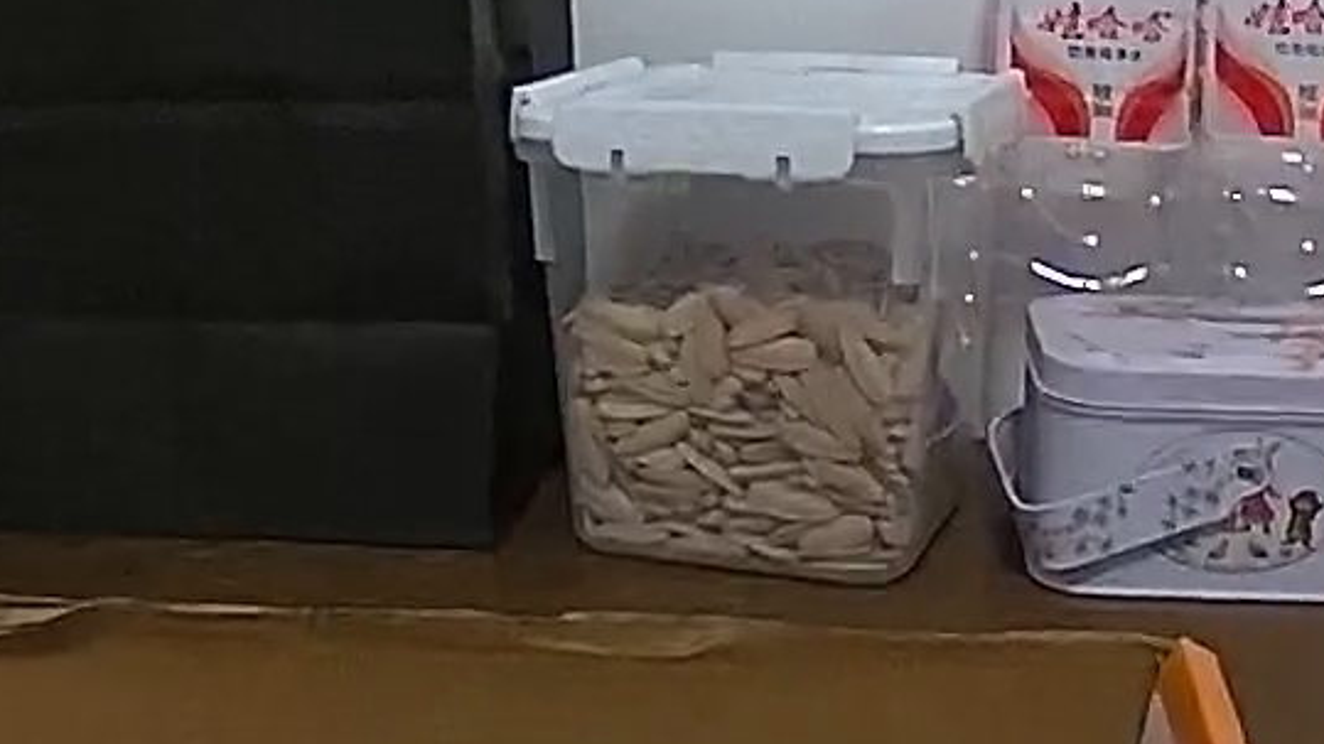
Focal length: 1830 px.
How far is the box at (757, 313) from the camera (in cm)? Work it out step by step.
Actual span: about 11.0 cm
Endpoints: (554, 304), (976, 324)
Apparent span = sqrt((976 - 554)^2 + (324 - 304)^2) = 422 px
Distance from the camera = focal length * actual span / apparent span = 1830 * 11.0 / 422 = 47.7 cm
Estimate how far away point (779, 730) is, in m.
0.284
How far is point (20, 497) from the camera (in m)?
0.540
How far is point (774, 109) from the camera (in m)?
0.433
